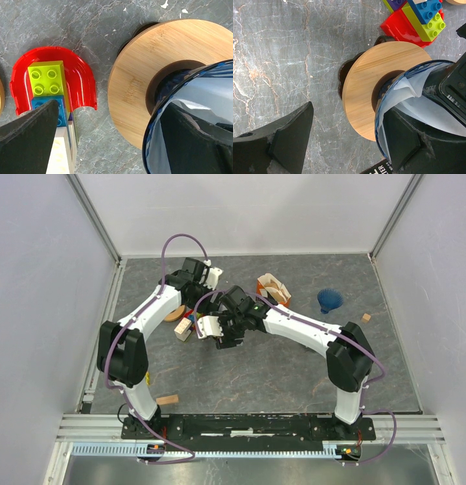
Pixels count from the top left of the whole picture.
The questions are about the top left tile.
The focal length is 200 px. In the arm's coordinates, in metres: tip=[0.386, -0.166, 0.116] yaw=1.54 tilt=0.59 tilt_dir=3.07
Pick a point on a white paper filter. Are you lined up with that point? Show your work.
White paper filter: at (228, 103)
Spot straight below the gripper: (107, 98)
Error right in the image ≈ 0.076 m
Error up in the image ≈ 0.009 m (measured parallel to the ground, though from here the point appears below the landing spot)
Image right, in the arm's axes = (cos(yaw), sin(yaw)) = (cos(1.54), sin(1.54)) = (0.031, 1.000)
Image up, in the arm's axes = (-sin(yaw), cos(yaw)) = (-1.000, 0.031)
Move = error right × image right + error up × image up = 0.076 × (0.031, 1.000) + 0.009 × (-1.000, 0.031) = (-0.007, 0.076) m
New position = tip + move = (0.386, -0.166) + (-0.007, 0.076) = (0.379, -0.090) m
Distance to move = √((-0.007)² + 0.076²) = 0.076 m
Lined up (within 0.02 m)? 0.076 ≥ 0.02, so no
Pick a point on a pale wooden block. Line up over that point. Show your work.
Pale wooden block: at (60, 160)
Spot straight below the gripper: (107, 98)
Error right in the image ≈ -0.048 m
Error up in the image ≈ -0.073 m
Image right, in the arm's axes = (cos(yaw), sin(yaw)) = (cos(1.54), sin(1.54)) = (0.031, 1.000)
Image up, in the arm's axes = (-sin(yaw), cos(yaw)) = (-1.000, 0.031)
Move = error right × image right + error up × image up = -0.048 × (0.031, 1.000) + (-0.073) × (-1.000, 0.031) = (0.072, -0.050) m
New position = tip + move = (0.386, -0.166) + (0.072, -0.050) = (0.458, -0.216) m
Distance to move = √(0.072² + (-0.050)²) = 0.088 m
Lined up to begin with (within 0.02 m)? 0.088 ≥ 0.02, so no
